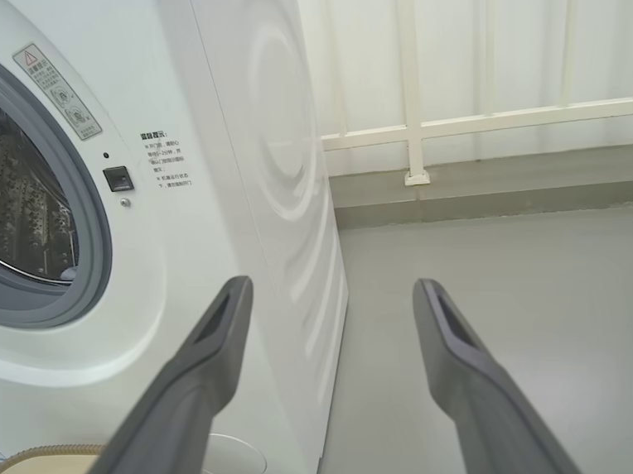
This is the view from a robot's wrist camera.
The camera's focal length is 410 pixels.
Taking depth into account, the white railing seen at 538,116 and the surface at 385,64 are 39 centimetres apart.
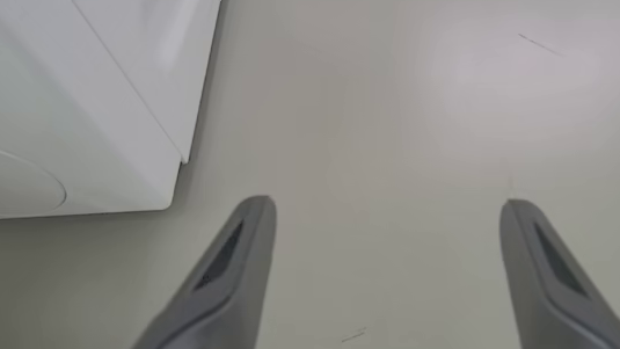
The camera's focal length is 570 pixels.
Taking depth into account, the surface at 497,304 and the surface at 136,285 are 24 centimetres apart.
